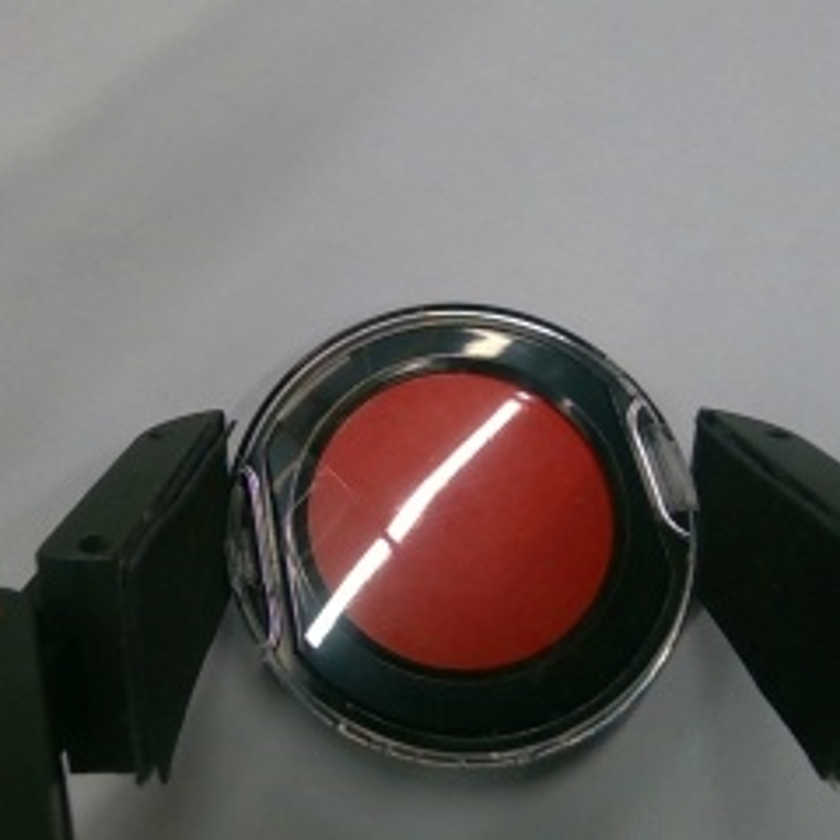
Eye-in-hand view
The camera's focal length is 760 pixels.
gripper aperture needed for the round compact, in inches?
2.0

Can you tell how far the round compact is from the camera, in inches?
3.4

